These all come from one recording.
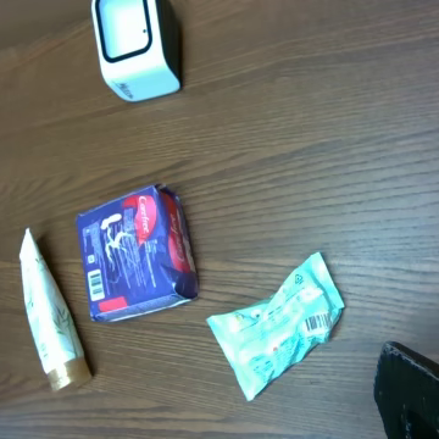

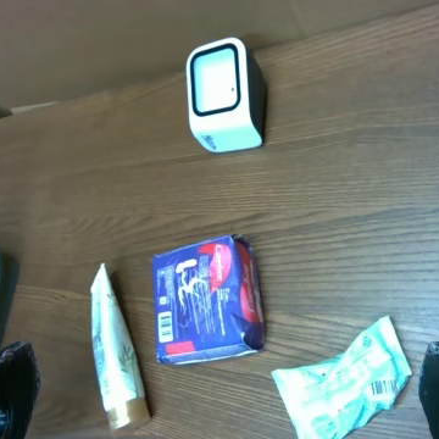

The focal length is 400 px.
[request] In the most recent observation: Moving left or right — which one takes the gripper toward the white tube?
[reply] left
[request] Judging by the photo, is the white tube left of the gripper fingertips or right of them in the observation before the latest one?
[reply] left
